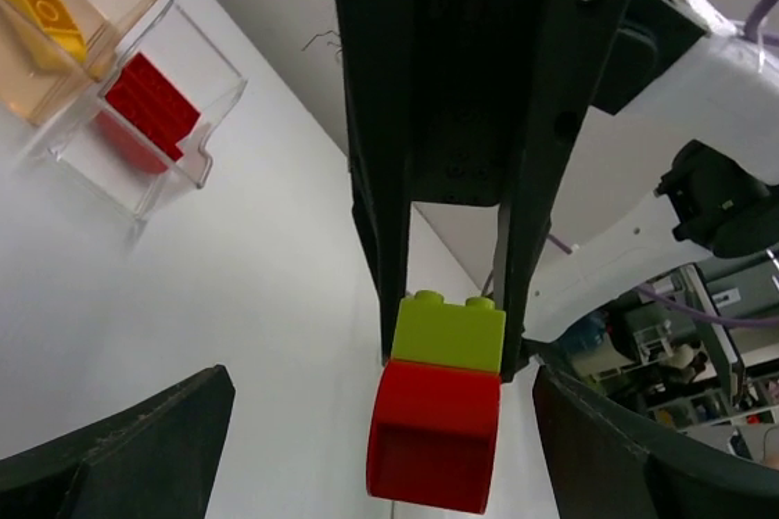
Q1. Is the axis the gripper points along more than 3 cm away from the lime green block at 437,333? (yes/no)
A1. no

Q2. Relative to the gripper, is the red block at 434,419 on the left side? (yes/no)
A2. no

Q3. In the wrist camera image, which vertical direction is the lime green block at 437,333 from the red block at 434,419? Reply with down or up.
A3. up

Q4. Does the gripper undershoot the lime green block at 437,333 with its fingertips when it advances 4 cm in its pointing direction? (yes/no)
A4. no

